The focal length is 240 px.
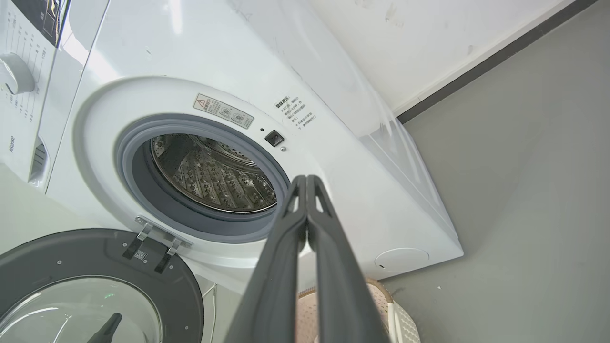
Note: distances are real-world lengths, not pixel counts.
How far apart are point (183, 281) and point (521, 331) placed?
69.0 centimetres

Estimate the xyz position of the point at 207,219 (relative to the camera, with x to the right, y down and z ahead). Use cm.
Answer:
(-24.5, 13.2, 59.7)

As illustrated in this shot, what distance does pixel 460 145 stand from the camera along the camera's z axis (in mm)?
697

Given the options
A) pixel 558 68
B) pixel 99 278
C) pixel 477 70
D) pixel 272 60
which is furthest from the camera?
pixel 477 70

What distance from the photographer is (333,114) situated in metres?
0.31

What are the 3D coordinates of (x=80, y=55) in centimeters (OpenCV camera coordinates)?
(-28.5, -14.2, 28.8)

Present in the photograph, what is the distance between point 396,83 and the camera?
848 mm

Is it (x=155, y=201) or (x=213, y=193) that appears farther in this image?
(x=213, y=193)

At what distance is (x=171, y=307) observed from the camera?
54.2cm

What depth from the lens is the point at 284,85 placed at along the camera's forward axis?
286mm

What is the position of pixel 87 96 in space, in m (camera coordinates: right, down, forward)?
(-0.308, -0.101, 0.325)

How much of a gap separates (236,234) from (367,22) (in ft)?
2.41

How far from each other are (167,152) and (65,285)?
0.34 metres

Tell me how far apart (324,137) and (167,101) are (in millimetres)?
230

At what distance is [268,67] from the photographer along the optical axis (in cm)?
27.3

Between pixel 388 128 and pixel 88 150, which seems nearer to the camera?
pixel 88 150

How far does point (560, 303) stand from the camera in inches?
14.22

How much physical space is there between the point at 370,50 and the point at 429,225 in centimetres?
61.2

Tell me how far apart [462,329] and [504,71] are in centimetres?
76.5

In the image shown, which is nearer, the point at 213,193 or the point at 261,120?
the point at 261,120

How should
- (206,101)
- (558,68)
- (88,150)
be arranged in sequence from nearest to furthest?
(206,101) → (88,150) → (558,68)

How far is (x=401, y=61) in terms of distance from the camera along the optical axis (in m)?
0.80

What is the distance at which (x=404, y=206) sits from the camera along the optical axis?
0.41m
